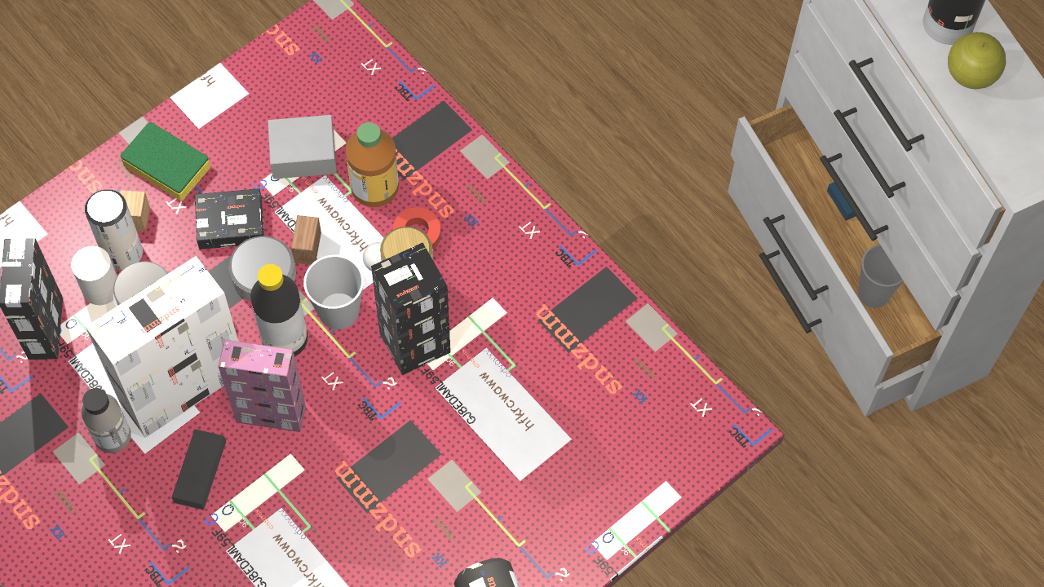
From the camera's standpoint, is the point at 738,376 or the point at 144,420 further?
the point at 738,376

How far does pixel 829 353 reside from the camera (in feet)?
11.417

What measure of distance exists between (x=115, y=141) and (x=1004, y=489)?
1.667 m

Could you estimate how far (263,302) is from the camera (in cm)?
240.4

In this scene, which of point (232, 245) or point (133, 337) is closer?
point (133, 337)

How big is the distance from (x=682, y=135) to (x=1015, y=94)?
93.0cm

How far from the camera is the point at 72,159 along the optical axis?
12.011 ft

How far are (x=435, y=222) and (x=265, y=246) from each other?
0.741ft

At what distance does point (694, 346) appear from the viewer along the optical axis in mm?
2549

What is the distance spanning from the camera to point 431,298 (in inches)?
93.21

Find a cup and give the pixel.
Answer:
(334, 290)

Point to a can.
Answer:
[113, 227]

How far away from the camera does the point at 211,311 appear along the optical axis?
2329 millimetres

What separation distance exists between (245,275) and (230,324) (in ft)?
0.549

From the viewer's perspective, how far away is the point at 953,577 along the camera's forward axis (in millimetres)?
3335

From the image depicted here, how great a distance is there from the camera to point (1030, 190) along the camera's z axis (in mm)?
2802

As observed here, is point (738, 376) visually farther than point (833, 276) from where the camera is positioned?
Yes

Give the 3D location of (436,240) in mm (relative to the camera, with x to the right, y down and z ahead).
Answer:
(-113, -70, 2593)

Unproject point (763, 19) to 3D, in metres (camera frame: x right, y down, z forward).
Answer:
(0.471, -0.535, 3.815)
